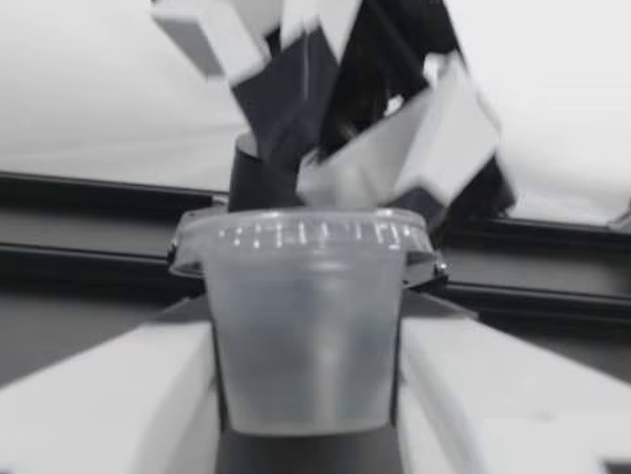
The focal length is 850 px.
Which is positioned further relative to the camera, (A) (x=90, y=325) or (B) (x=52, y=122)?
(B) (x=52, y=122)

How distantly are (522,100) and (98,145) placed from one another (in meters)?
0.434

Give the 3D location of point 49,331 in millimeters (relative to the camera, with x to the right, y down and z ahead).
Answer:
(-160, 57, 509)

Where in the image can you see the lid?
[306,233]

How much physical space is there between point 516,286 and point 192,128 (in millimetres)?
443

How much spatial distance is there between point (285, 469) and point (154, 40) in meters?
0.571

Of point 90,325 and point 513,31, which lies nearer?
point 90,325

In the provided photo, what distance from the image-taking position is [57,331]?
51.0 cm

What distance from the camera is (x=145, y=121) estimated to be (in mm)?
890

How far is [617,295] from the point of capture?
0.602 metres

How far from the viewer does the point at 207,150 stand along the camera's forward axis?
925 mm

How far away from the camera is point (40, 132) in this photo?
2.810 ft

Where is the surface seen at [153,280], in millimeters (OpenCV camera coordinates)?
(-112, 30, 582)

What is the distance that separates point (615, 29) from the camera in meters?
0.804

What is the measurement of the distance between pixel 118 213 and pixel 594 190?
47.1cm

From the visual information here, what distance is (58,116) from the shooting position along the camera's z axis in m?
0.857

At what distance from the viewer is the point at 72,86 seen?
0.851m
